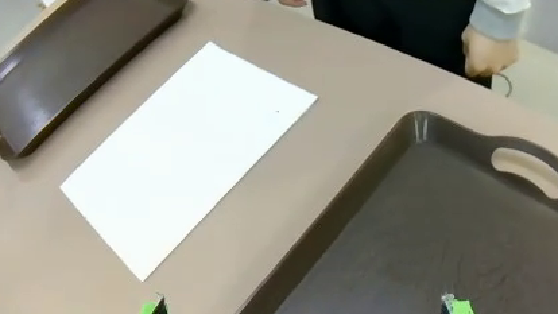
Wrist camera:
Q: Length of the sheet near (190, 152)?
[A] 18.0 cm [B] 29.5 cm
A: B
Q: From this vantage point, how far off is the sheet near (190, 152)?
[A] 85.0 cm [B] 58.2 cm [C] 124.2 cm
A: B
